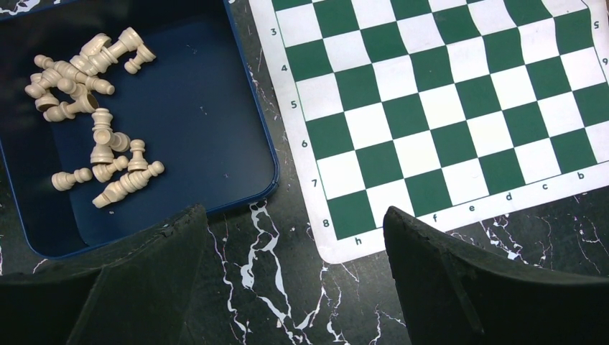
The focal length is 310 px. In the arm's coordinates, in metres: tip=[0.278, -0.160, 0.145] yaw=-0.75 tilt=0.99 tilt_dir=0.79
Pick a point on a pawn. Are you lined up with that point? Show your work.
Pawn: at (64, 180)
Going straight down, the gripper lands at: (288, 210)
Gap right in the picture ≈ -0.189 m
Gap up in the picture ≈ 0.025 m
Picture right, in the arm's axes = (cos(yaw), sin(yaw)) = (cos(-0.75), sin(-0.75)) = (0.732, -0.682)
Picture up, in the arm's axes = (-sin(yaw), cos(yaw)) = (0.682, 0.732)
Move = gap right · picture right + gap up · picture up = -0.189 · (0.732, -0.682) + 0.025 · (0.682, 0.732) = (-0.121, 0.147) m
New position = tip + move = (0.278, -0.160) + (-0.121, 0.147) = (0.157, -0.013) m
Distance to move = √((-0.121)² + 0.147²) = 0.190 m
Lined up (within 0.02 m)? 0.190 ≥ 0.02, so no
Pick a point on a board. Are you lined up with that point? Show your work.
Board: at (442, 93)
Going straight down, the gripper lands at: (288, 210)
Gap right in the picture ≈ 0.145 m
Gap up in the picture ≈ 0.110 m
Picture right, in the arm's axes = (cos(yaw), sin(yaw)) = (cos(-0.75), sin(-0.75)) = (0.732, -0.682)
Picture up, in the arm's axes = (-sin(yaw), cos(yaw)) = (0.682, 0.732)
Move = gap right · picture right + gap up · picture up = 0.145 · (0.732, -0.682) + 0.110 · (0.682, 0.732) = (0.181, -0.018) m
New position = tip + move = (0.278, -0.160) + (0.181, -0.018) = (0.459, -0.178) m
Distance to move = √(0.181² + (-0.018)²) = 0.182 m
Lined up (within 0.02 m)? 0.182 ≥ 0.02, so no
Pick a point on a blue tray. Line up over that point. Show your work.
Blue tray: at (182, 106)
Going straight down, the gripper lands at: (288, 210)
Gap right in the picture ≈ -0.096 m
Gap up in the picture ≈ 0.095 m
Picture right, in the arm's axes = (cos(yaw), sin(yaw)) = (cos(-0.75), sin(-0.75)) = (0.732, -0.682)
Picture up, in the arm's axes = (-sin(yaw), cos(yaw)) = (0.682, 0.732)
Move = gap right · picture right + gap up · picture up = -0.096 · (0.732, -0.682) + 0.095 · (0.682, 0.732) = (-0.005, 0.135) m
New position = tip + move = (0.278, -0.160) + (-0.005, 0.135) = (0.273, -0.025) m
Distance to move = √((-0.005)² + 0.135²) = 0.135 m
Already lined up (within 0.02 m)? 0.135 ≥ 0.02, so no
